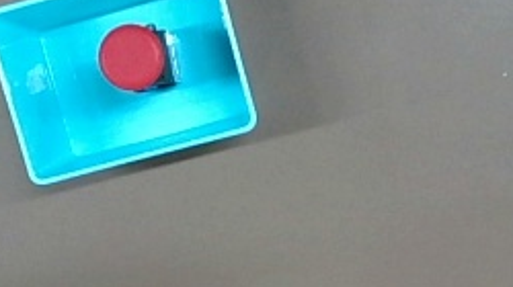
the button width, estimated: 0.042 meters
point-to-point distance the bin at x=27, y=99–the button at x=134, y=56: 0.083 meters
estimated depth of the bin: 0.497 meters
